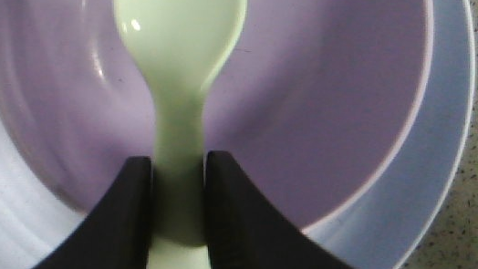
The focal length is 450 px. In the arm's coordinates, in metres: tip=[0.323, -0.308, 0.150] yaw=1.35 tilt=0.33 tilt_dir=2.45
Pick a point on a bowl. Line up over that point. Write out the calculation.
Bowl: at (332, 54)
Where the gripper would land: (176, 183)
Gap right in the image: about 0.068 m
Gap up in the image: about 0.033 m
Image right, in the arm's axes = (cos(yaw), sin(yaw)) = (cos(1.35), sin(1.35)) = (0.219, 0.976)
Image up, in the arm's axes = (-sin(yaw), cos(yaw)) = (-0.976, 0.219)
Move = gap right * image right + gap up * image up = 0.068 * (0.219, 0.976) + 0.033 * (-0.976, 0.219) = (-0.017, 0.074) m
Goal = tip + move = (0.323, -0.308) + (-0.017, 0.074) = (0.306, -0.234) m
Length of the move = sqrt((-0.017)^2 + 0.074^2) = 0.076 m
Lined up before moving (within 0.02 m)? 0.076 >= 0.02, so no
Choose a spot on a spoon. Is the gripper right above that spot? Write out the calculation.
Spoon: at (181, 8)
Where the gripper would land: (176, 183)
Gap right in the image: about 0.002 m
Gap up in the image: about 0.047 m
Image right, in the arm's axes = (cos(yaw), sin(yaw)) = (cos(1.35), sin(1.35)) = (0.219, 0.976)
Image up, in the arm's axes = (-sin(yaw), cos(yaw)) = (-0.976, 0.219)
Move = gap right * image right + gap up * image up = 0.002 * (0.219, 0.976) + 0.047 * (-0.976, 0.219) = (-0.045, 0.012) m
Goal = tip + move = (0.323, -0.308) + (-0.045, 0.012) = (0.278, -0.296) m
Length of the move = sqrt((-0.045)^2 + 0.012^2) = 0.047 m
Lined up (within 0.02 m)? 0.047 >= 0.02, so no
